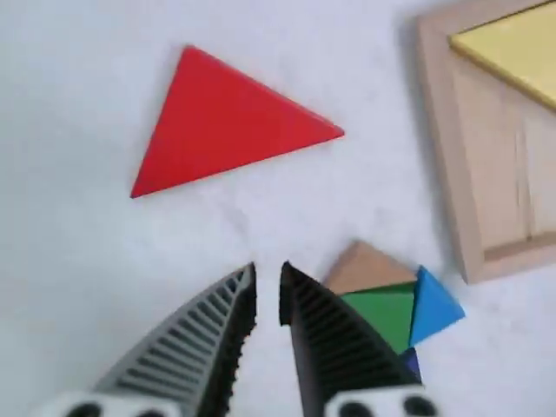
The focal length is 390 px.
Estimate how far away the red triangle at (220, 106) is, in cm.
15.5
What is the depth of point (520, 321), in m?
0.230
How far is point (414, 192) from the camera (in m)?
0.187
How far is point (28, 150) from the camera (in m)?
0.163
